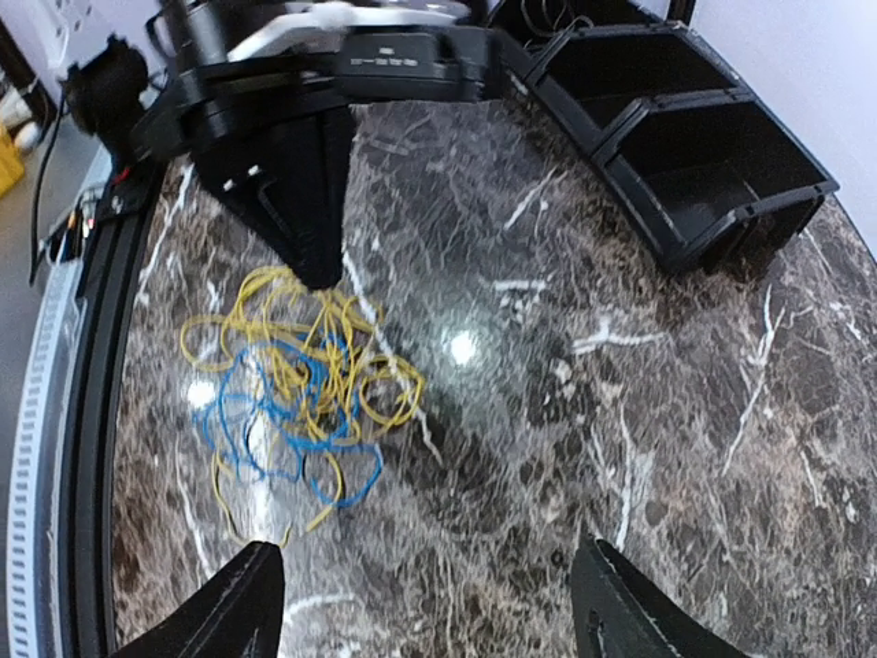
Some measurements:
Find the left/right offset of the black three-compartment tray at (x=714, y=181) relative to the tips of the gripper. I need it in cm. Roughly is fine. Don't use digits.
twenty-seven centimetres right
Along the gripper's own up/down axis, how far is the black three-compartment tray from the gripper's pointing line, in cm? Roughly is fine. Don't use digits.
five centimetres up
Along the approach direction, how far is the black three-compartment tray past the fingertips, in cm? Roughly is fine. Don't use digits.
thirty-three centimetres
